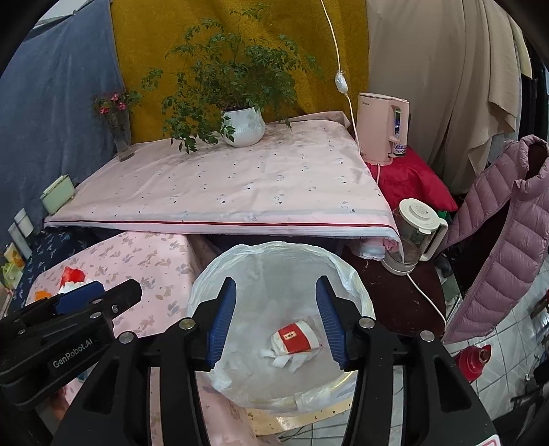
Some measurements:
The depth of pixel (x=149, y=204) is 17.6 inches.
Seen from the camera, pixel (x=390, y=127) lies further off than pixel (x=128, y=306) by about 17.4 inches.
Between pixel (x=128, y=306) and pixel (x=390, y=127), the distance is 29.7 inches.
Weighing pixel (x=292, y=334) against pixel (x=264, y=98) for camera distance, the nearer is pixel (x=292, y=334).
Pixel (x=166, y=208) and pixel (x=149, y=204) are 2.5 inches apart.
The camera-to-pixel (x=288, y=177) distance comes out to 19.3 inches.
